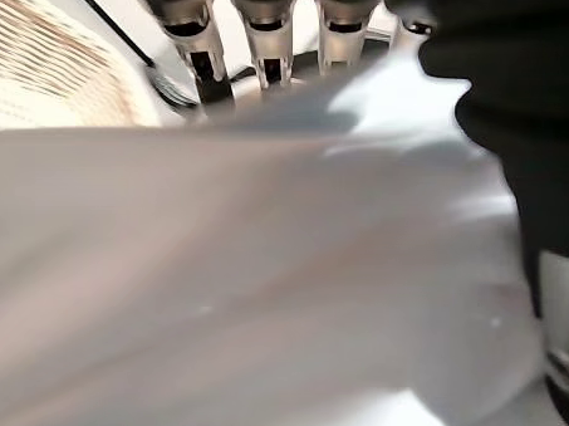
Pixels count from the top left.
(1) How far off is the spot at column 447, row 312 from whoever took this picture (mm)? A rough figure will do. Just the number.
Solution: 98
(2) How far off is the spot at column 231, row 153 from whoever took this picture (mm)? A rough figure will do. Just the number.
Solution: 108
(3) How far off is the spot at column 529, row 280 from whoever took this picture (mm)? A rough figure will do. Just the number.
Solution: 82
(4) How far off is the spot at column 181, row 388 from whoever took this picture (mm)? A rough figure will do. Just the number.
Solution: 99
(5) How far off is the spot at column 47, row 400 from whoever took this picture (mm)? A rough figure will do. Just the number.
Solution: 101
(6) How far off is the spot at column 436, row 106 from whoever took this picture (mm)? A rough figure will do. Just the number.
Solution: 113
